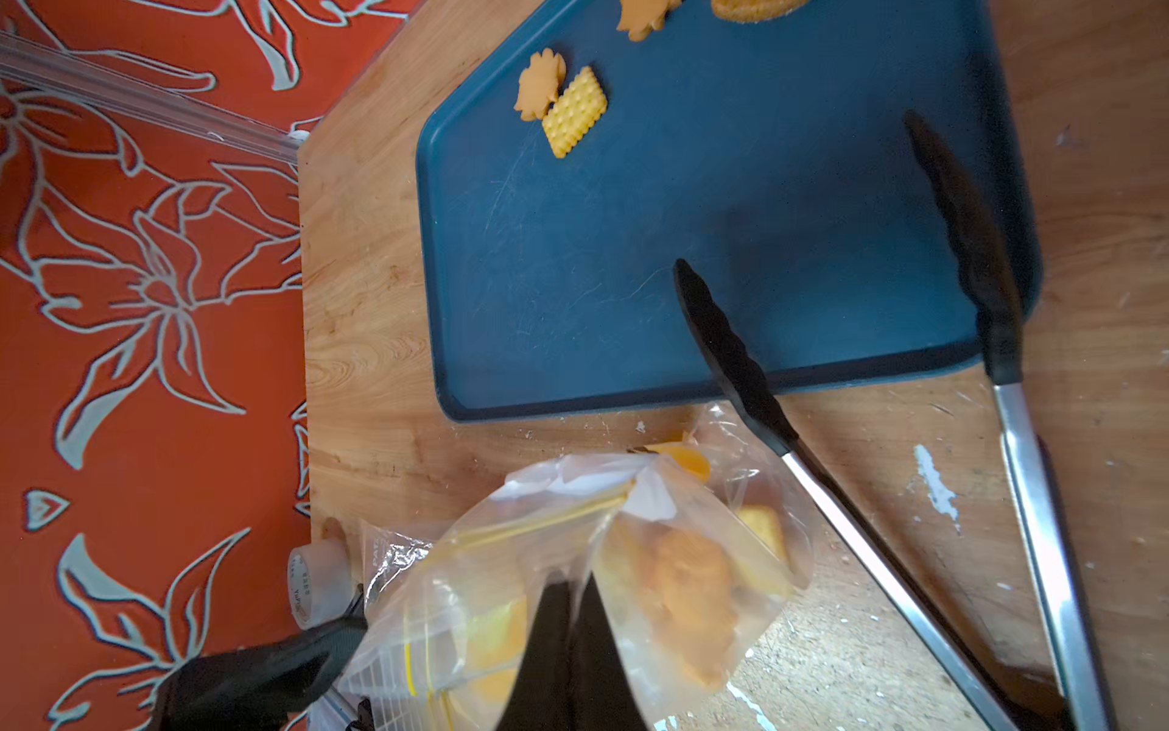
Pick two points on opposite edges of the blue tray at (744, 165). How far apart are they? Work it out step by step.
Actual span ≈ 40.4 cm
Edges: (421, 219), (1020, 163)
Span in the image = √((1020 − 421)² + (219 − 163)²) = 602 px
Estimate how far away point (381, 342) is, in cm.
48.0
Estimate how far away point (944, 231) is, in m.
0.17
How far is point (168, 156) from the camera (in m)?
0.58
